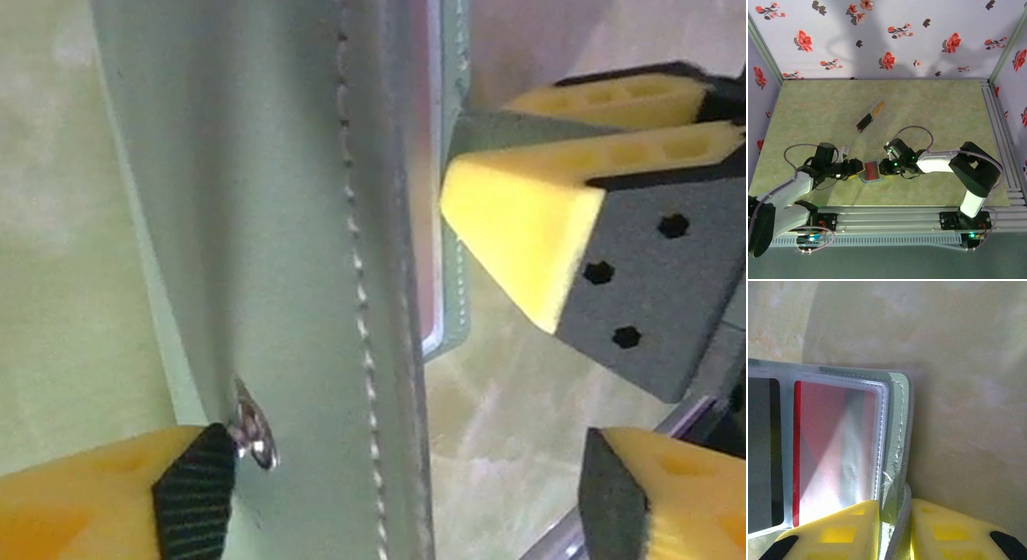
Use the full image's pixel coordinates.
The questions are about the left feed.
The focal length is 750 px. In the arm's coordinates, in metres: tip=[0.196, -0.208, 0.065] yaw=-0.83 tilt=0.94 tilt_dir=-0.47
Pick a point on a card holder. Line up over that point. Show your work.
Card holder: pixel (261, 220)
Going straight down, the gripper lands at: (198, 328)
Offset right in the image ≈ -0.010 m (measured parallel to the ground, though from here the point appears right of the landing spot)
Offset up in the image ≈ 0.025 m
Image right, in the arm's axes = (cos(yaw), sin(yaw)) = (cos(-0.83), sin(-0.83)) = (0.675, -0.738)
Image up, in the arm's axes = (-sin(yaw), cos(yaw)) = (0.738, 0.675)
Move = offset right · image right + offset up · image up = -0.010 · (0.675, -0.738) + 0.025 · (0.738, 0.675) = (0.012, 0.024) m
Goal = tip + move = (0.196, -0.208) + (0.012, 0.024) = (0.208, -0.184) m
Length of the move = √(0.012² + 0.024²) = 0.027 m
Already lined up (within 0.02 m)? 0.027 ≥ 0.02, so no
